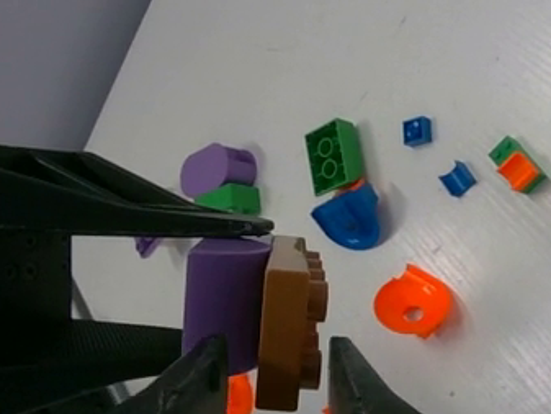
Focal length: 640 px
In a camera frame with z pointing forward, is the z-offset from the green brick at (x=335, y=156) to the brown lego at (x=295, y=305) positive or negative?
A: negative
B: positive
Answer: A
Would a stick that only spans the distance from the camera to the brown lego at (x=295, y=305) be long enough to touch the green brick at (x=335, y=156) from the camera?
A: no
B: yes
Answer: A
